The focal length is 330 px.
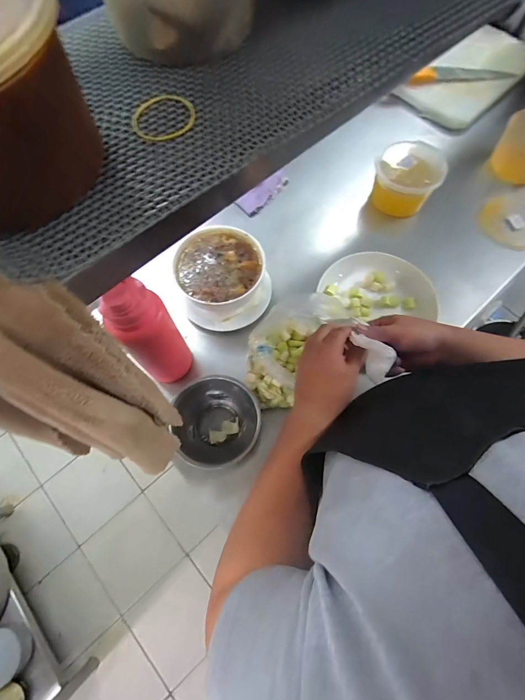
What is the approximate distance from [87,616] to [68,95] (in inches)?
65.46

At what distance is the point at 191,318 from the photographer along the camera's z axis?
67.1 cm

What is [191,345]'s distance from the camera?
0.69m

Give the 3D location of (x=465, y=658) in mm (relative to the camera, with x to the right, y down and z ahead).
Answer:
(76, 115, 116)

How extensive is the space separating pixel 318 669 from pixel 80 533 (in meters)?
1.61

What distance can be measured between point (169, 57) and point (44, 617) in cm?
169.7

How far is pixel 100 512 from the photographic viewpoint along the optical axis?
1.42 metres

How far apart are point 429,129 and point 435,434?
37.14 inches

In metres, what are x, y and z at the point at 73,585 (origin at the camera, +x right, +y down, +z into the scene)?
(-0.747, 0.936, 1.266)

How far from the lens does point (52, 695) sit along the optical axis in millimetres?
1040

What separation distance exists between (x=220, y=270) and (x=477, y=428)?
49.2 cm

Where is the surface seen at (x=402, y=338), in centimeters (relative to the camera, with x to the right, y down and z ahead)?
(19.4, -1.6, 45.0)

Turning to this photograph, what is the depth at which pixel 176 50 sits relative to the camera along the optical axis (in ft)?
0.91

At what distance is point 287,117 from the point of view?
0.26m

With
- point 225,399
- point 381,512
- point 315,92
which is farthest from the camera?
point 225,399

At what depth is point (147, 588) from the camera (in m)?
1.32

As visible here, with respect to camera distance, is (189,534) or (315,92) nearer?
(315,92)

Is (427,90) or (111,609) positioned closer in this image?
(427,90)

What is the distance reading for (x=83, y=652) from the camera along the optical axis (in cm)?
117.2

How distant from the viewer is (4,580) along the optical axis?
114.9 centimetres

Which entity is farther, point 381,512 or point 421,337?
point 421,337

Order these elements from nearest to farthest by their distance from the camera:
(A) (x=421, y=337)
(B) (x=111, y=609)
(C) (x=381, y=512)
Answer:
(C) (x=381, y=512) → (A) (x=421, y=337) → (B) (x=111, y=609)

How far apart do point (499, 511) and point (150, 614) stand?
1.60m
